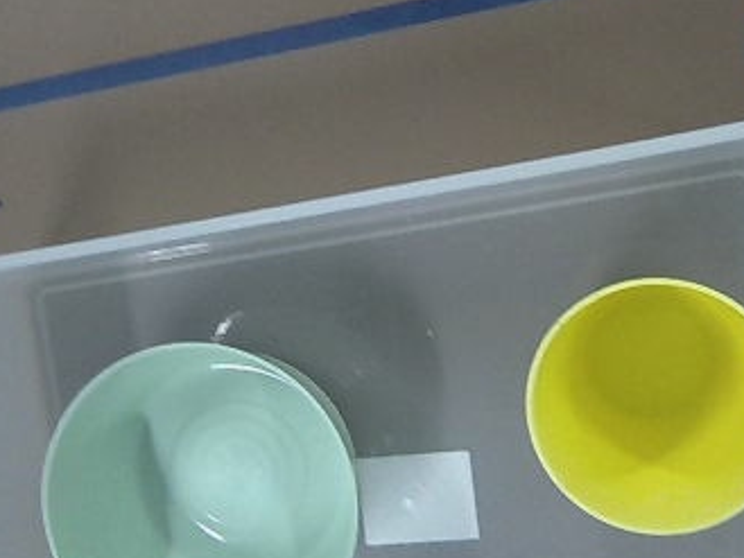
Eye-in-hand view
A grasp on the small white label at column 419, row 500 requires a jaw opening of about 0.044 m.
